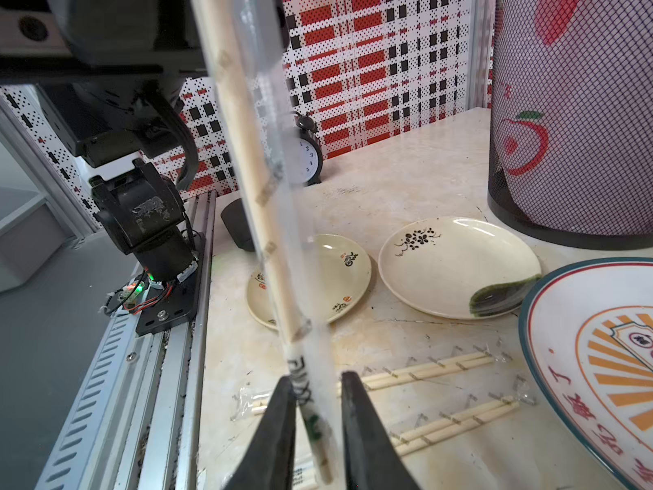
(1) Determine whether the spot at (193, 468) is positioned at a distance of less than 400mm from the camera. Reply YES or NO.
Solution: YES
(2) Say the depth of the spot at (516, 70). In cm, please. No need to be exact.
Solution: About 27cm.
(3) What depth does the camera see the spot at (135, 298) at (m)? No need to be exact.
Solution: Looks like 0.37m.
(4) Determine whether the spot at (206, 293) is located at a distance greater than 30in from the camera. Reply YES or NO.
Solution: NO
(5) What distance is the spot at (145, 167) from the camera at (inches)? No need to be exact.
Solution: Looks like 12in.
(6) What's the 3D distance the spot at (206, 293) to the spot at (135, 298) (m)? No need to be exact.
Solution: Estimated: 0.10m.
